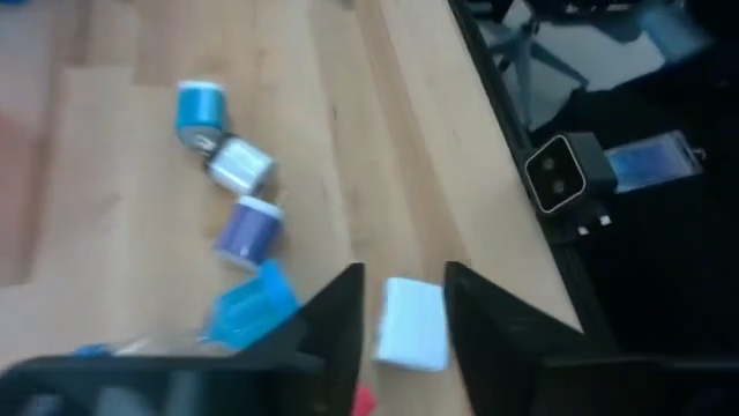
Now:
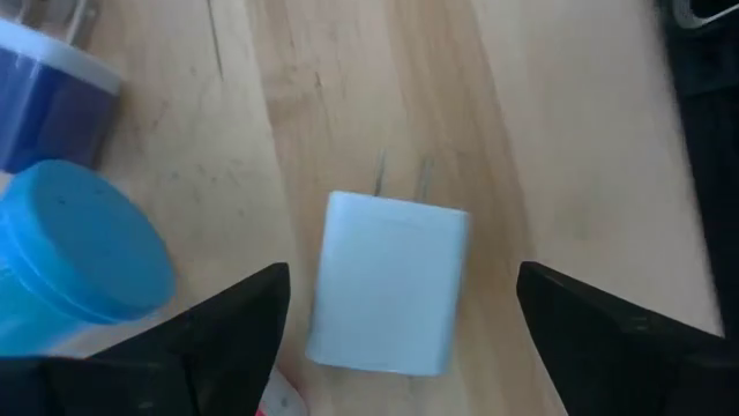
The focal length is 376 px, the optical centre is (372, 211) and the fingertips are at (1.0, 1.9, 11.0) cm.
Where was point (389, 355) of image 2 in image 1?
[418, 352]
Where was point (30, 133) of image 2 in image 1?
[263, 245]
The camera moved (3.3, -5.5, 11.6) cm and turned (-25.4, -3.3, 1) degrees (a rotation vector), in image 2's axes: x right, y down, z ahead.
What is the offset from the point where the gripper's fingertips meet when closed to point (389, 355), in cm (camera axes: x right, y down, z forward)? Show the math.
Same point in image 1: (418, 352)
Lens distortion: small
Without the rotation = (418, 352) rotated by (25.4, 3.3, -1) degrees = (438, 179)
Disparity in y = 179 - 355 = -176 px
Pixels from centre = 179 - 211 = -32 px
Depth = (focal length × move down - pixels from centre × move ahead) / disparity = (376 × (-5.5) - (-32) × 11.6) / (-176) = (-2068 - (-371.2)) / (-176) = -1696.8 / (-176) = 9.6 cm
Right of the camera = (x - centre x) × depth / focal length = (389 - 372) × 9.6 / 376 = 0.4 cm
Down from the camera = (y - centre y) × depth / focal length = (355 - 211) × 9.6 / 376 = 3.7 cm
Offset = (right, down, depth) - fingertips = (0.4, 3.7, 9.6) - (1.0, 1.9, 11.0) = (-0.6, 1.8, -1.4) cm
Is that point where the fingertips would close? maybe
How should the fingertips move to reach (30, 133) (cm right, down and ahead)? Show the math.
Same point in image 1: (263, 245)
Lens distortion: small
Without the rotation = (263, 245) rotated by (25.4, 3.3, -1) degrees = (280, 75)
Disparity in x = 280 - 30 = 250 px
Pixels from centre = 280 - 372 = -92 px
Depth = (focal length × move right - pixels from centre × move ahead) / disparity = (376 × 3.3 - (-92) × 11.6) / 250 = (1240.8 - (-1067.2)) / 250 = 2308 / 250 = 9.2 cm
Right of the camera = (x - centre x) × depth / focal length = (30 - 372) × 9.2 / 376 = -8.4 cm
Down from the camera = (y - centre y) × depth / focal length = (133 - 211) × 9.2 / 376 = -1.9 cm
Offset = (right, down, depth) - fingertips = (-8.4, -1.9, 9.2) - (1.0, 1.9, 11.0) = (-9.4, -3.8, -1.8) cm
Is that point where the fingertips would close? no
